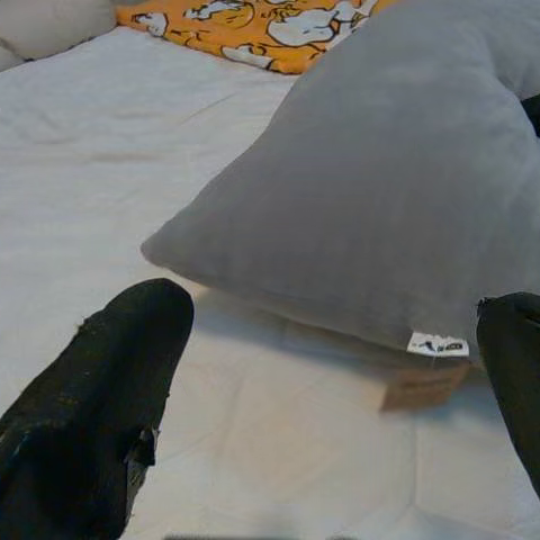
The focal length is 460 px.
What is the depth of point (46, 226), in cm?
47.3
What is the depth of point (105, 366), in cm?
6.7
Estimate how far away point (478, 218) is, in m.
0.209
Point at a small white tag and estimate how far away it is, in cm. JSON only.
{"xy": [435, 345], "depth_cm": 22.4}
